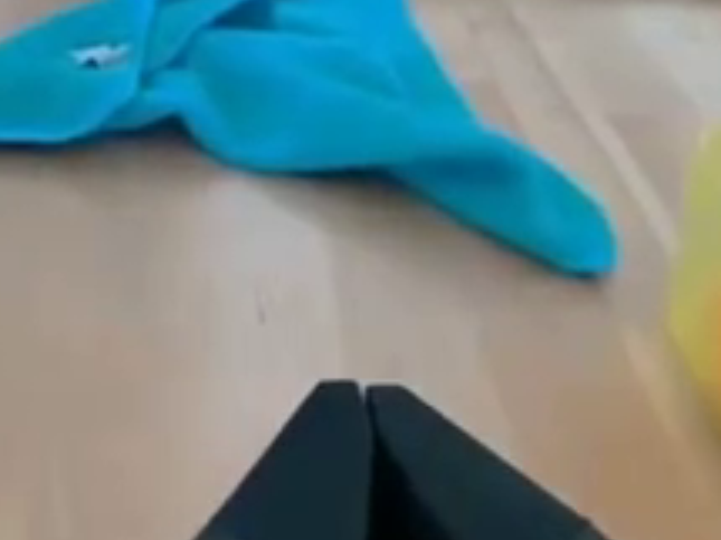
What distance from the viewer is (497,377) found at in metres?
0.356

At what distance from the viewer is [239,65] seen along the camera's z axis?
46.4 centimetres

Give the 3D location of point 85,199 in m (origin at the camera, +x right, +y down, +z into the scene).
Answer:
(-0.106, -0.027, 0.409)

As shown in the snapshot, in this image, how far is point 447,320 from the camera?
0.377 m

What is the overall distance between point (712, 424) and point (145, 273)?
0.633 ft

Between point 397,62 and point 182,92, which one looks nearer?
point 182,92

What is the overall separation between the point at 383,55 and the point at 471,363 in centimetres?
18.0

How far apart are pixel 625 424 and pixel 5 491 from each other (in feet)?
0.617

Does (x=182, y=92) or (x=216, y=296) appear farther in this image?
(x=182, y=92)

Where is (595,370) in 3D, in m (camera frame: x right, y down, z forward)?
(0.076, 0.033, 0.365)

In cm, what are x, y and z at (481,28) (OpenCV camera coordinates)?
(6.2, -12.7, 58.2)

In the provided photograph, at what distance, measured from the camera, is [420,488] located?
0.084 m

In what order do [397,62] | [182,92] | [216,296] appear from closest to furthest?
[216,296], [182,92], [397,62]

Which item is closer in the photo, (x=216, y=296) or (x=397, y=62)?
(x=216, y=296)

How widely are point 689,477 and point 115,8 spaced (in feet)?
1.068

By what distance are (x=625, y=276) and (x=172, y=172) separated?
0.586ft

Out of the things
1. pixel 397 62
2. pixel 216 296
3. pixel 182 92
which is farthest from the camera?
pixel 397 62

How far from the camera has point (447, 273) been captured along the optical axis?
399 millimetres

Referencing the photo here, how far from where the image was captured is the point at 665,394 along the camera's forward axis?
14.19 inches

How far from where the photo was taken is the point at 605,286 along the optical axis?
1.325 ft

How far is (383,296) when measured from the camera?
0.383 meters

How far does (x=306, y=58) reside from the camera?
1.545 ft

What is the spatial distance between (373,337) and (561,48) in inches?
10.55
